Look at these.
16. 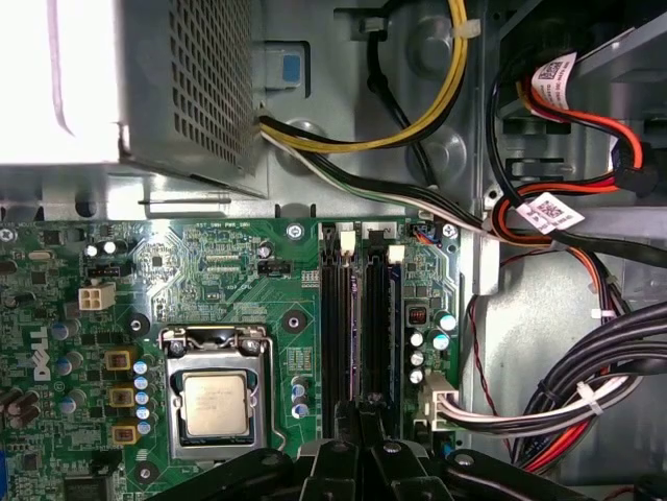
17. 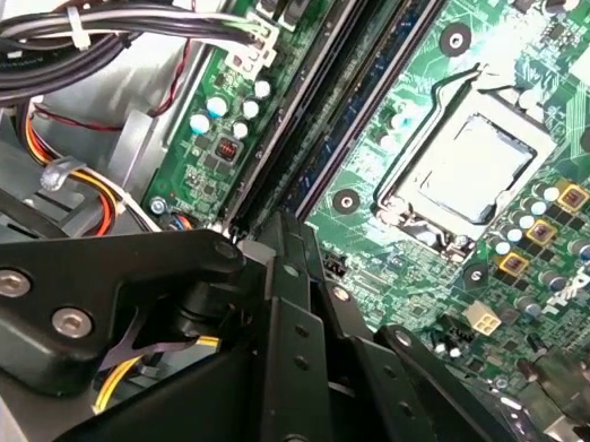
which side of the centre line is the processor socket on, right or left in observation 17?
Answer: right
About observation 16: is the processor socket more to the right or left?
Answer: left
